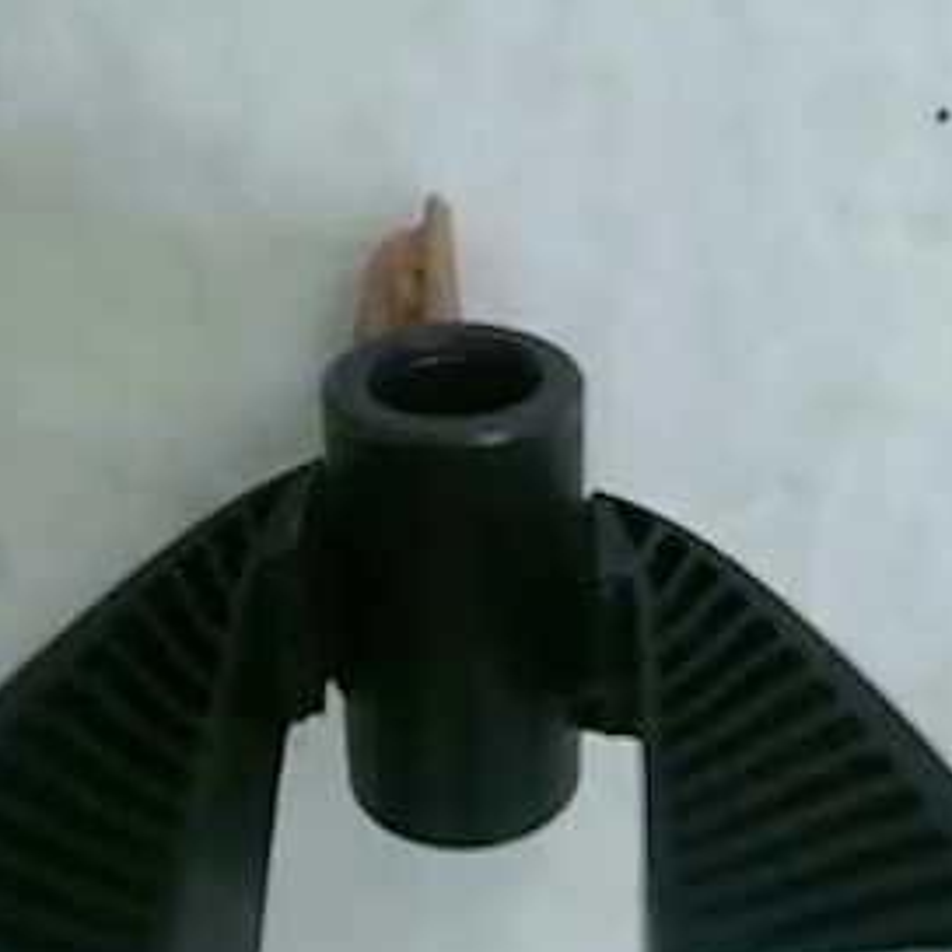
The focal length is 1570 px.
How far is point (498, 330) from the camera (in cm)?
12.4
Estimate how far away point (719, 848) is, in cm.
8.9
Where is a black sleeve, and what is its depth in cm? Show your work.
Location: (456, 575)
Endpoints: (451, 323), (451, 845)
Span in the image = 845 - 323 = 522 px
Actual span ~ 4.0 cm
Distance = focal length * actual span / span in the image = 1570 * 4.0 / 522 = 12.0 cm
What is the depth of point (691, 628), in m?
0.107
